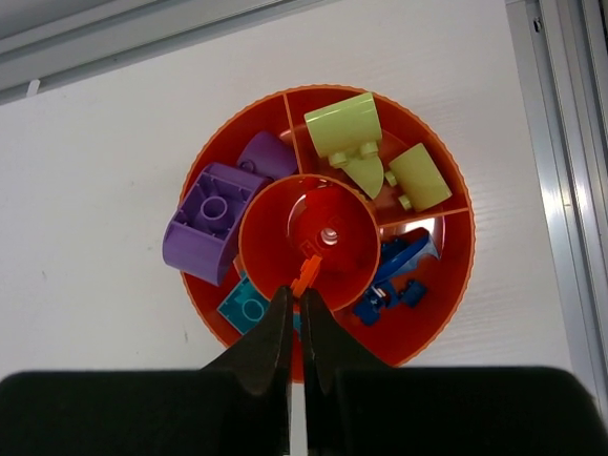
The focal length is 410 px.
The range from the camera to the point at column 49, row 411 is 1.3 in.
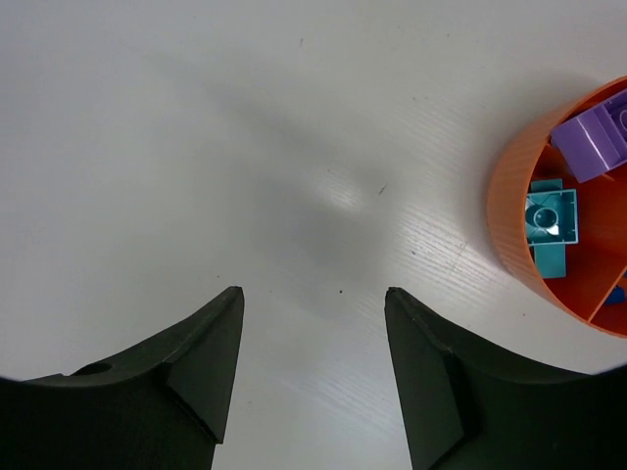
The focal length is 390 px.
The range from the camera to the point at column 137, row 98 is 12.8 in.
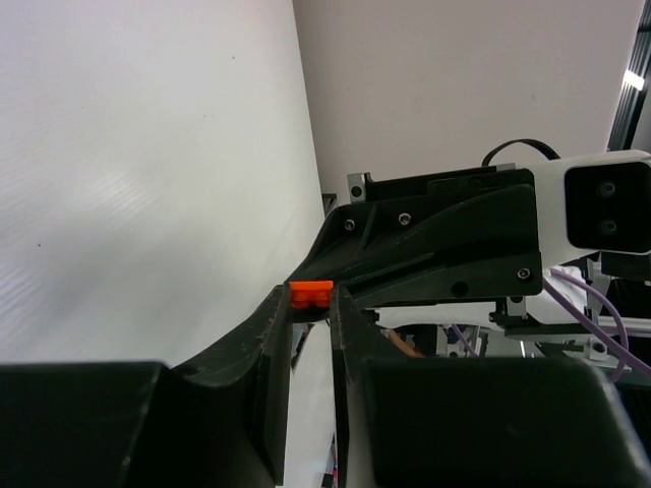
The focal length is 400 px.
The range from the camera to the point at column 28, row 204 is 9.9 in.
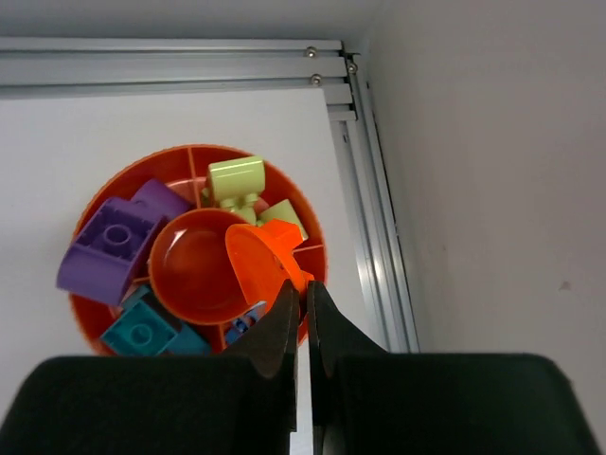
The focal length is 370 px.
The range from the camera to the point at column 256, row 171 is 8.8 in.
